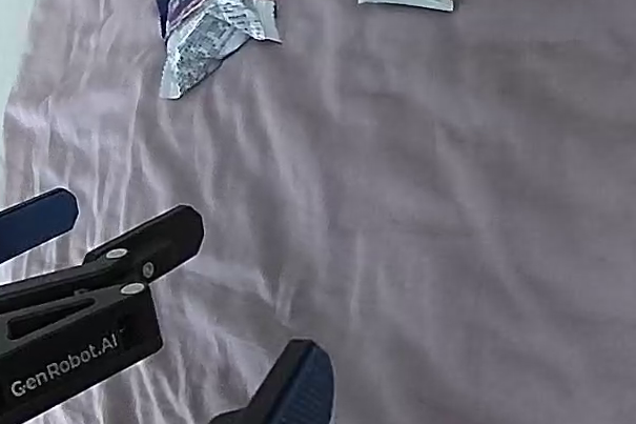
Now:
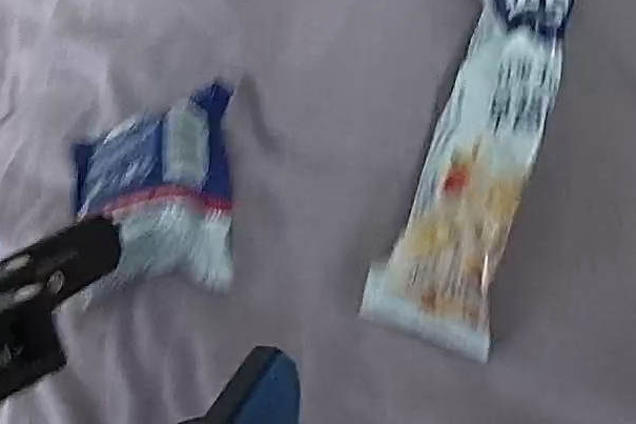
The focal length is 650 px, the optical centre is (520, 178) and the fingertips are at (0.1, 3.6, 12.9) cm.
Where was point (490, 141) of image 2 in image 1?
out of view
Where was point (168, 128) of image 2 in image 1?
out of view
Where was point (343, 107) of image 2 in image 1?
out of view
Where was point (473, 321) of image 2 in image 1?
out of view
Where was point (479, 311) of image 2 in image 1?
out of view
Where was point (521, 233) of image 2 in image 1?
out of view
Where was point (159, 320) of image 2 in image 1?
[230, 81]
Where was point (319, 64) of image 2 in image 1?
out of view
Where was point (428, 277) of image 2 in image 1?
out of view
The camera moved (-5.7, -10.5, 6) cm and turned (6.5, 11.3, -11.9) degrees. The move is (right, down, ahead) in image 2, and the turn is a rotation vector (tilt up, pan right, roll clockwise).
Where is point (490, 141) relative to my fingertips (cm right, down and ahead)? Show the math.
In image 1: out of view, so can't triangulate
Depth ≈ 20.2 cm
Right of the camera = (x - centre x) × depth / focal length = (490 - 520) × 20.2 / 650 = -0.9 cm
Down from the camera = (y - centre y) × depth / focal length = (141 - 178) × 20.2 / 650 = -1.1 cm
From the fingertips = (right, down, depth) - fingertips = (-0.9, -1.1, 20.2) - (0.1, 3.6, 12.9) = (-1.0, -4.7, 7.3) cm
Would the fingertips close on that exact spot? no
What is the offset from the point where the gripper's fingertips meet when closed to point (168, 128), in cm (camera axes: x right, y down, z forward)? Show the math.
In image 1: out of view, so can't triangulate
Depth ≈ 21.5 cm
Right of the camera ≈ -13.0 cm
Down from the camera ≈ -1.8 cm
From the fingertips = (right, down, depth) - fingertips = (-13.0, -1.8, 21.5) - (0.1, 3.6, 12.9) = (-13.1, -5.4, 8.6) cm
Would the fingertips close on that exact spot? no
